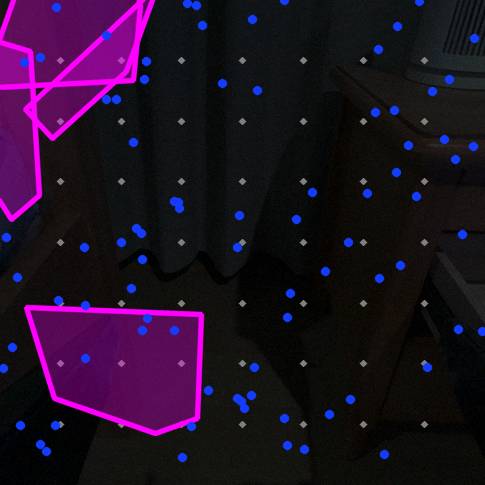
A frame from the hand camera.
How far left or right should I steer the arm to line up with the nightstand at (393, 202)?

14.9 centimeters right

